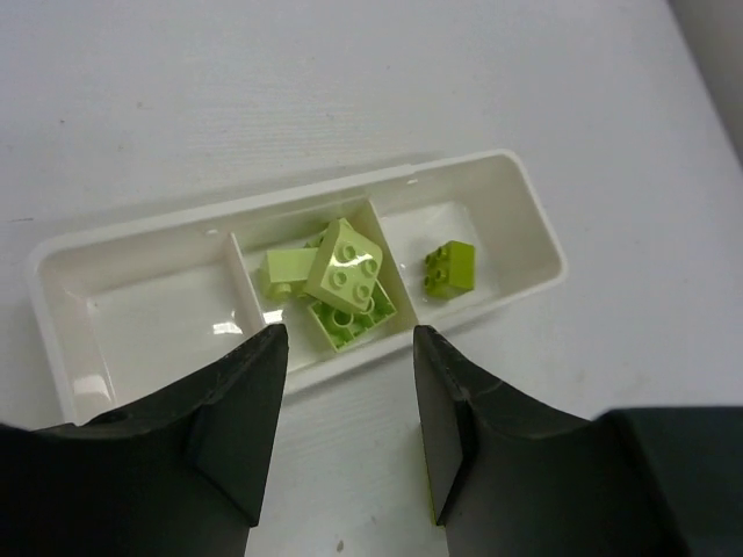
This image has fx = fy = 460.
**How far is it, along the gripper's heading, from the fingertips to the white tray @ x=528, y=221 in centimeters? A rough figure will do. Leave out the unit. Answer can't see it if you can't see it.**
15

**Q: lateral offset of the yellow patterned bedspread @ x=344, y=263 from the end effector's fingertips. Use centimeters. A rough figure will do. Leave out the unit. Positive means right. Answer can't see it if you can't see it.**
can't see it

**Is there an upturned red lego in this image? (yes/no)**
No

